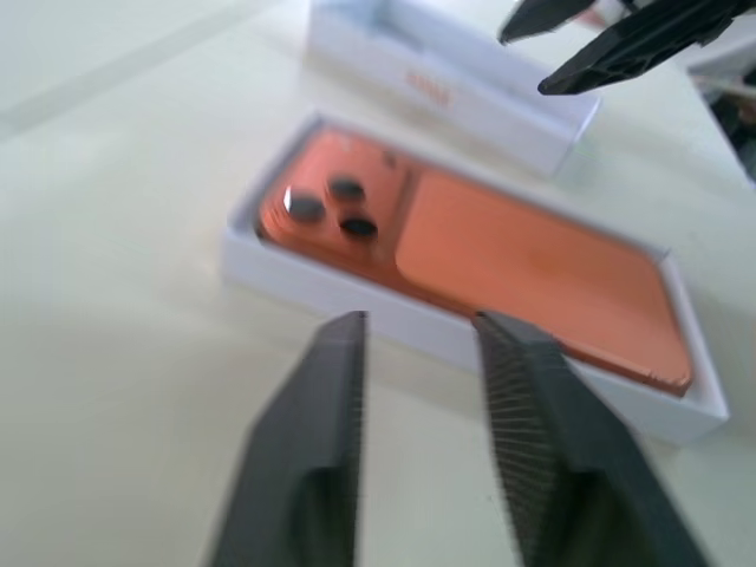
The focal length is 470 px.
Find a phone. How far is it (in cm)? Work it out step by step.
Location: (358, 206)
Endpoints: (281, 175), (679, 331)
Size in the image = sqrt((679 - 281)**2 + (331 - 175)**2) = 427 px
Physical size ~ 15.6 cm
Distance = focal length * physical size / size in the image = 470 * 15.6 / 427 = 17.2 cm
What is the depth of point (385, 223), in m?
0.161
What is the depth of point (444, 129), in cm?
27.8
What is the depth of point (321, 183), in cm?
16.5
